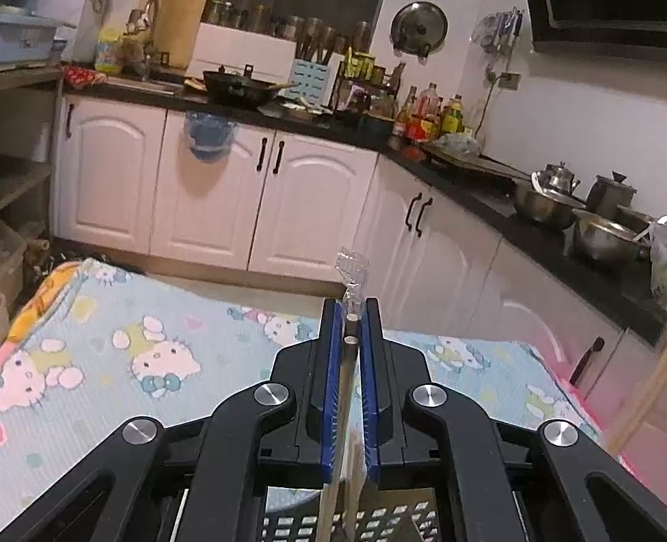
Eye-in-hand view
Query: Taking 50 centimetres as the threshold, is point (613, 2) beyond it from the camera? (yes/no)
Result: yes
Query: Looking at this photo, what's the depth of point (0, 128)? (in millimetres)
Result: 1166 millimetres
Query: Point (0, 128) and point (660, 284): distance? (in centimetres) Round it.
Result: 197 centimetres
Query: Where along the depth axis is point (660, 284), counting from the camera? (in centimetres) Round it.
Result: 50 centimetres
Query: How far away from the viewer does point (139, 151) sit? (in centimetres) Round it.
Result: 137 centimetres
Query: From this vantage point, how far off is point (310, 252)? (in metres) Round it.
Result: 1.73 metres
